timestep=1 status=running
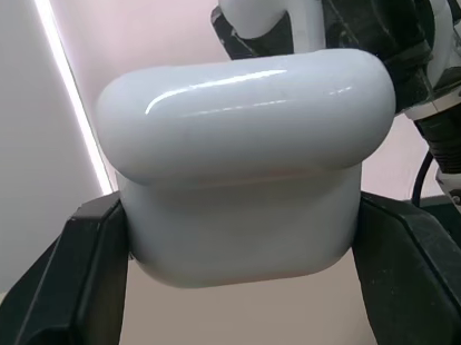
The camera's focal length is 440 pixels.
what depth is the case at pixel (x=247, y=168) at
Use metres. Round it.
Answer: 0.07 m
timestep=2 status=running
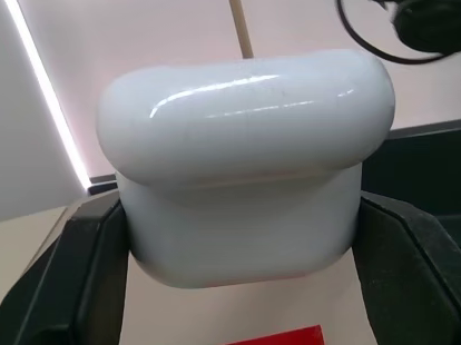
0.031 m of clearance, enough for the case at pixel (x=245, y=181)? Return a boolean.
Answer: false
